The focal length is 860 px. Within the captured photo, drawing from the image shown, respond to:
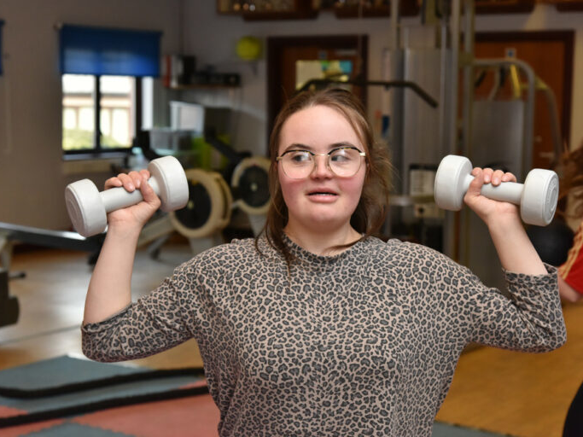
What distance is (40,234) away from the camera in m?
5.98

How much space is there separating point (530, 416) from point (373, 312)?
2767mm

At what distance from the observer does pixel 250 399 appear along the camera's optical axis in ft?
4.54

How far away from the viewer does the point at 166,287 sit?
1470 mm

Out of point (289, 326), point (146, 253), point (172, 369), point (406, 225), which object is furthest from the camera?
point (146, 253)

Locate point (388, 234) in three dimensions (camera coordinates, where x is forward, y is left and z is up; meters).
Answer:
(5.11, -0.58, -0.09)

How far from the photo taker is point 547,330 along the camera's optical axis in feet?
4.72

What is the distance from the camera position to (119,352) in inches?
56.1

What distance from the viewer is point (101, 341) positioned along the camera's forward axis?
142cm

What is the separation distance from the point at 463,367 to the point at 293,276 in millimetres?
3472

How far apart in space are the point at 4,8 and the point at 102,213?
7.05 metres

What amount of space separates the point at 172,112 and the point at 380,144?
26.3 ft

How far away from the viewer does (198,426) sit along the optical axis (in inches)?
146

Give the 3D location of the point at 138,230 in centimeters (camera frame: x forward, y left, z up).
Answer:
(146, 26, -2)

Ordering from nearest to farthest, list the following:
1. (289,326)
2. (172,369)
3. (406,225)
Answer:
(289,326)
(172,369)
(406,225)

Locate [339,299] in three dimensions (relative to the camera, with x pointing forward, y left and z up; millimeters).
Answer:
(1387, -77, -130)

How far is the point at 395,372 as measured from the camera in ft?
4.46

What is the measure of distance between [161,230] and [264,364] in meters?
6.10

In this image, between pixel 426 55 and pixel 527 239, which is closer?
pixel 527 239

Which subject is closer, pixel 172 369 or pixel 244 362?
pixel 244 362

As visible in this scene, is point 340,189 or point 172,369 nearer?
point 340,189

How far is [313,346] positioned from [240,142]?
820 cm

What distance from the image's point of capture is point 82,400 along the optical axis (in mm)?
4060
